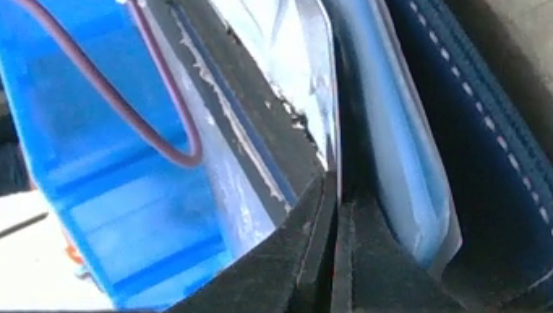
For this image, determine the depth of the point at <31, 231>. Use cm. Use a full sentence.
From where the picture was taken, the point at <31, 231> is about 311.4 centimetres away.

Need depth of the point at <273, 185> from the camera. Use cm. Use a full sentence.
In this image, the depth of the point at <273, 185> is roughly 30.1 centimetres.

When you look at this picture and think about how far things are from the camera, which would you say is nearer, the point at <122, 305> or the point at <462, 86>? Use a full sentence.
Of the point at <122, 305> and the point at <462, 86>, nearest the camera position is the point at <462, 86>.

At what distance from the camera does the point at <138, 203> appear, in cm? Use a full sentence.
Along the camera's viewing axis, the point at <138, 203> is 56.8 centimetres out.

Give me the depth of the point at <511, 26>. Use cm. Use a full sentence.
The distance from the camera to the point at <511, 26> is 9.5 centimetres.

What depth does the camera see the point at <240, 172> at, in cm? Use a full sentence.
The point at <240, 172> sits 38.6 centimetres from the camera.

